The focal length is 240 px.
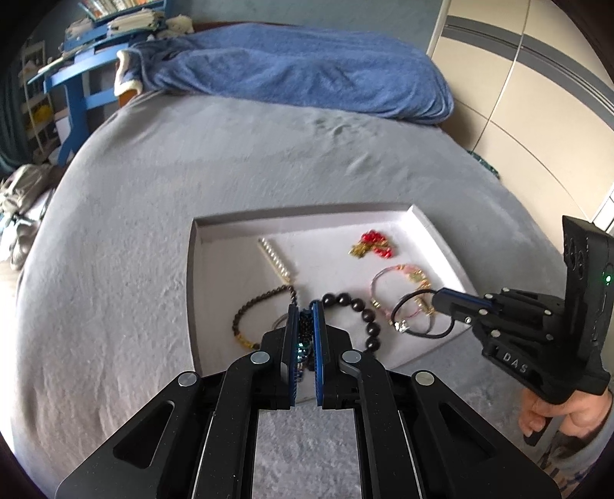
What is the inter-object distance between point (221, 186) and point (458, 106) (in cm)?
174.0

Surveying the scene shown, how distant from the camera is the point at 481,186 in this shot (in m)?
0.549

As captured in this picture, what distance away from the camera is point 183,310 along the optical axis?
0.195 m

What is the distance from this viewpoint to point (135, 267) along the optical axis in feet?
0.679

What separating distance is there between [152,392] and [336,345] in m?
0.169

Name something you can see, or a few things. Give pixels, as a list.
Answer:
- thin black cord bracelet (416, 316)

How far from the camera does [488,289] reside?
284 millimetres

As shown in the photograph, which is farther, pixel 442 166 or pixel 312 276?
pixel 442 166

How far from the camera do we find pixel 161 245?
0.233 m

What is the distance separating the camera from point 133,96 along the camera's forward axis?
1.671 feet

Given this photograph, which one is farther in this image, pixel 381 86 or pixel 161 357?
pixel 381 86

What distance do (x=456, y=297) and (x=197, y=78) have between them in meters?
0.909

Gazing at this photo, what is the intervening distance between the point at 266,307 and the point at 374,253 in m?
0.147

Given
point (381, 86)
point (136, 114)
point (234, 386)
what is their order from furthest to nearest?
point (381, 86)
point (136, 114)
point (234, 386)

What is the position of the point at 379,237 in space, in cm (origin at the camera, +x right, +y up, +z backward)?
(9.2, 2.2, -29.3)

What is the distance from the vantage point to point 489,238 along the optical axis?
0.376 m

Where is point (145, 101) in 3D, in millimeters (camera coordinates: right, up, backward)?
(-491, 462, -474)

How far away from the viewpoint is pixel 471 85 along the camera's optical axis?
0.997 metres
